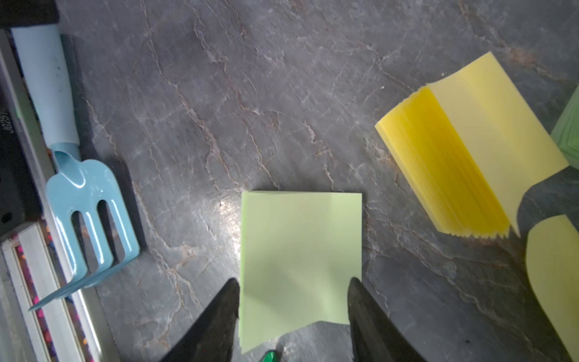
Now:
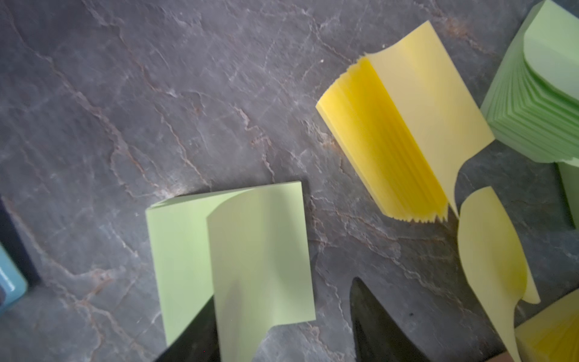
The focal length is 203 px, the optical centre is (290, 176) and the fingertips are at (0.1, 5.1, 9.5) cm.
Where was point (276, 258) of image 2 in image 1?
[331, 258]
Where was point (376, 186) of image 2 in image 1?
[432, 201]
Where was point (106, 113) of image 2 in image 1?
[207, 125]
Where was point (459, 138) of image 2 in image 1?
[525, 162]
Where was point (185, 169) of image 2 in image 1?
[260, 172]
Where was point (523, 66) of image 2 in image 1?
out of view
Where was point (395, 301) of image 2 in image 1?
[449, 323]
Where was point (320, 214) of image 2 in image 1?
[373, 223]
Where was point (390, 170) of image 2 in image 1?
[448, 185]
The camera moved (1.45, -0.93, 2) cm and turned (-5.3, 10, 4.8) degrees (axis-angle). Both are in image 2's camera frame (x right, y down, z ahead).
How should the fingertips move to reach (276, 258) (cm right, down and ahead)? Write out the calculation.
In image 1: (331, 258)
Lens distortion: small
Without the rotation = (331, 258) rotated by (5.3, -10, -4.8) degrees = (300, 233)
Parallax in y = 233 - 258 = -25 px
Pixels from centre = 233 - 176 = 57 px
Depth = (focal length * move down - pixels from centre * move ahead) / parallax = (203 * (-0.93) - 57 * 2) / (-25) = (-188.79 - 114) / (-25) = -302.79 / (-25) = 12.1 cm
Right of the camera: about -0.9 cm
Down from the camera: about 4.6 cm
From the fingertips = (right, down, depth) - fingertips = (-0.9, 4.6, 12.1) - (0.1, 5.1, 9.5) = (-1.0, -0.5, 2.6) cm
Would closing now pinch that exact spot? no
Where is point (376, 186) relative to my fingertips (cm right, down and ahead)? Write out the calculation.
In image 1: (432, 201)
Lens distortion: small
Without the rotation = (432, 201) rotated by (5.3, -10, -4.8) degrees = (385, 171)
Parallax in y = 171 - 186 = -15 px
Pixels from centre = 171 - 176 = -5 px
Depth = (focal length * move down - pixels from centre * move ahead) / parallax = (203 * (-0.93) - (-5) * 2) / (-15) = (-188.79 - (-10)) / (-15) = -178.79 / (-15) = 11.9 cm
Right of the camera = (x - centre x) * depth / focal length = (376 - 290) * 11.9 / 203 = 5.0 cm
Down from the camera = (y - centre y) * depth / focal length = (186 - 176) * 11.9 / 203 = 0.6 cm
From the fingertips = (right, down, depth) - fingertips = (5.0, 0.6, 11.9) - (0.1, 5.1, 9.5) = (4.9, -4.5, 2.4) cm
Would closing now pinch that exact spot? no
